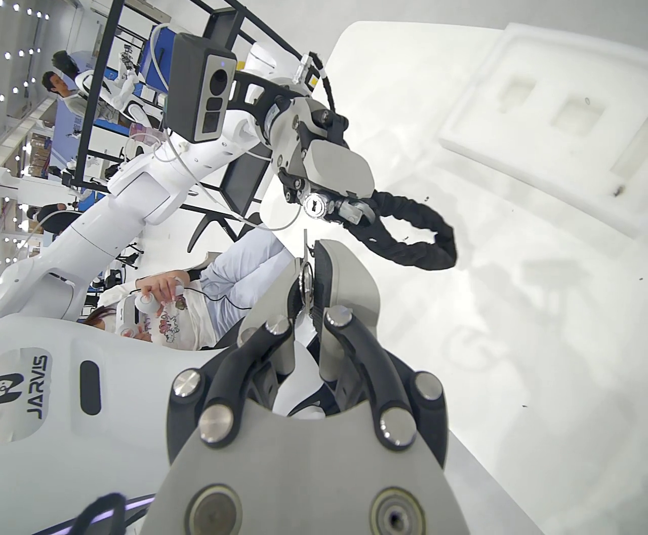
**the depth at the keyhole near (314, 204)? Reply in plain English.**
It's about 16.6 cm away.

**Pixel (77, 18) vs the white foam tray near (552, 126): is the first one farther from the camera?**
yes

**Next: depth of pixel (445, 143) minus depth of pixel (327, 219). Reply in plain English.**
22.9 cm farther.

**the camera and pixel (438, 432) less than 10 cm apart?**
yes

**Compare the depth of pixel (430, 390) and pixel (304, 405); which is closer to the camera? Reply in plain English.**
That's pixel (430, 390).

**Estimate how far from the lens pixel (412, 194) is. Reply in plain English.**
46.7 cm from the camera.

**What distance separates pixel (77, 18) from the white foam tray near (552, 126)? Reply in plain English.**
They're about 609.1 cm apart.

